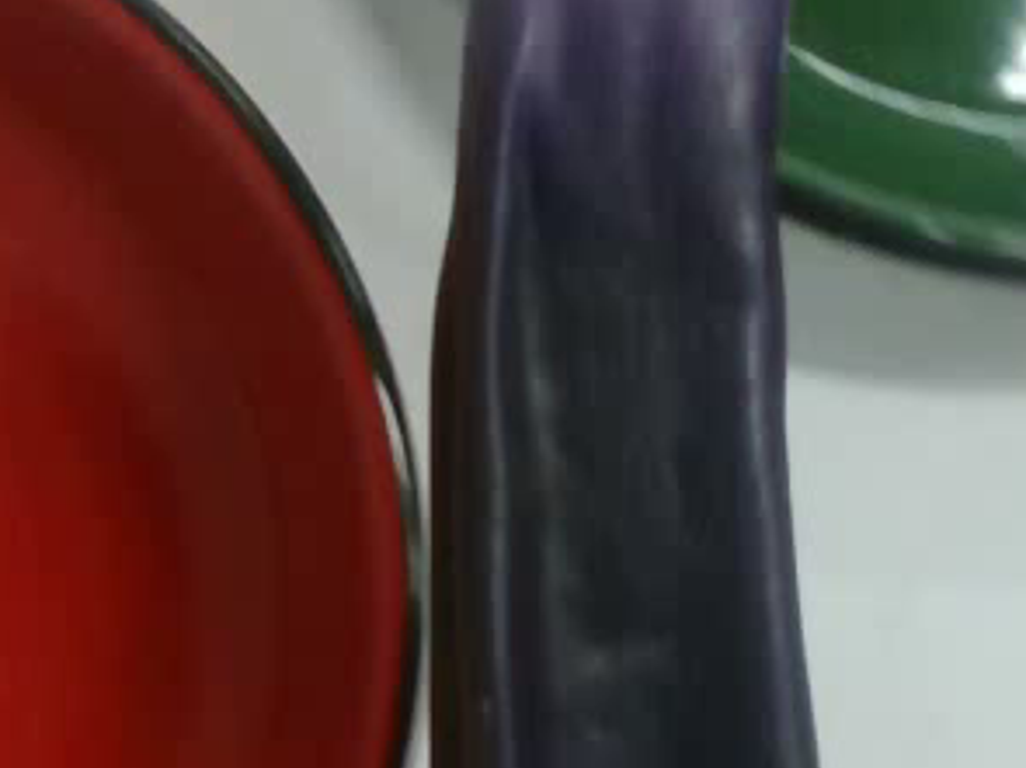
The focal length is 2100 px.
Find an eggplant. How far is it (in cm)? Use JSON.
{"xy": [624, 728], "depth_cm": 17.4}
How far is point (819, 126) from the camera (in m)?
0.314
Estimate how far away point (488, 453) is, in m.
0.177
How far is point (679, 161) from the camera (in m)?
0.178
